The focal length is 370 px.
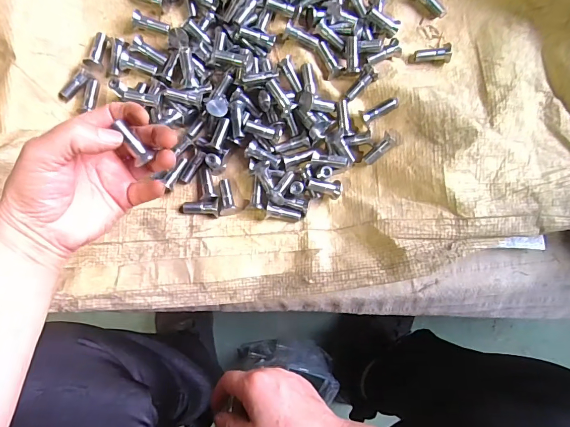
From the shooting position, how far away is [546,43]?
0.388 metres

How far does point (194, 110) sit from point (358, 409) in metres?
0.482

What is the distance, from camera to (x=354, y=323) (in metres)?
0.636

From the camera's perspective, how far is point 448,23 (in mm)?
397

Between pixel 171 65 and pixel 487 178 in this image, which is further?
pixel 171 65

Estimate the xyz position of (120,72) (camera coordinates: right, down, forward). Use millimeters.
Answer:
(-168, -144, 378)

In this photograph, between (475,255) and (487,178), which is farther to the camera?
(475,255)

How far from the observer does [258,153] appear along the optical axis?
362 millimetres

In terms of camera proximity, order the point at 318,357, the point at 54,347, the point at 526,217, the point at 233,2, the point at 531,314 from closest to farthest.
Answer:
the point at 54,347
the point at 526,217
the point at 233,2
the point at 531,314
the point at 318,357

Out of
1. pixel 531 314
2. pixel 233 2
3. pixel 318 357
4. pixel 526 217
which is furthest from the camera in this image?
pixel 318 357

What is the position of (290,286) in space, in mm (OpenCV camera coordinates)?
(5, 69, 349)

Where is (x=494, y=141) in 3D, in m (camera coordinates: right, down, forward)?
(0.192, -0.066, 0.339)

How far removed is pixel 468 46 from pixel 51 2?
1.376ft

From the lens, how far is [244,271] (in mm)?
357

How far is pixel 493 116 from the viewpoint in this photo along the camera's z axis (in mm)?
373

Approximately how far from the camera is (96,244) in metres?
0.346

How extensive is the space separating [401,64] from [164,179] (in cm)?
27.1

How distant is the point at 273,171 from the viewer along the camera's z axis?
1.195 feet

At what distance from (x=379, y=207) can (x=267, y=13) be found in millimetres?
227

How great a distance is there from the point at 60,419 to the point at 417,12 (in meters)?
0.490

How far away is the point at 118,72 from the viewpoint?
0.377m

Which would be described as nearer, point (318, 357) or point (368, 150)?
point (368, 150)

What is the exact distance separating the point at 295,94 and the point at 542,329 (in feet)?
2.123
